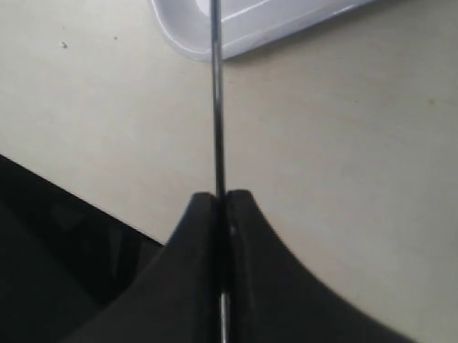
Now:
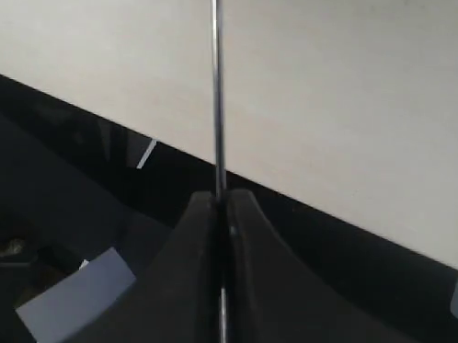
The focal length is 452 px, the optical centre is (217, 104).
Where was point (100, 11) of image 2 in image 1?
[128, 96]
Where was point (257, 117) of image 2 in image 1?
[291, 225]
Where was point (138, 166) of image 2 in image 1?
hidden
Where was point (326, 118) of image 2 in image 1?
[376, 231]
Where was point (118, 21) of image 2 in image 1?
[145, 107]
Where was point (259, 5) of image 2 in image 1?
[300, 92]
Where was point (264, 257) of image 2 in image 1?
on the gripper
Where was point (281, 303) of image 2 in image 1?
on the gripper
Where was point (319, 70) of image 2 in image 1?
[368, 170]
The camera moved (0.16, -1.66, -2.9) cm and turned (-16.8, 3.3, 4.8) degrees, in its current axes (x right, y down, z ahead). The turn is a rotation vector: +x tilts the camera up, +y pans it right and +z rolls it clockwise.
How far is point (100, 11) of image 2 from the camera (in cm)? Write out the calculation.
In image 1: (128, 96)
Lens distortion: small
With the camera's turn undone = (128, 96) rotated by (16.8, -3.3, -4.8) degrees = (89, -33)
Parallax in y = -33 − 11 = -44 px
Pixels from centre = -33 − 104 = -137 px
Depth = (focal length × move down − pixels from centre × move ahead) ÷ parallax = (452 × (-1.66) − (-137) × (-2.9)) ÷ (-44) = (-750.32 − 397.3) ÷ (-44) = -1147.62 ÷ (-44) = 26.1 cm
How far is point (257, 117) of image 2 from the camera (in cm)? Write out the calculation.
In image 1: (291, 225)
Lens distortion: small
With the camera's turn undone = (291, 225) rotated by (16.8, -3.3, -4.8) degrees = (266, 84)
Parallax in y = 84 − 117 = -33 px
Pixels from centre = 84 − 104 = -20 px
Depth = (focal length × move down − pixels from centre × move ahead) ÷ parallax = (452 × (-1.66) − (-20) × (-2.9)) ÷ (-33) = (-750.32 − 58) ÷ (-33) = -808.32 ÷ (-33) = 24.5 cm
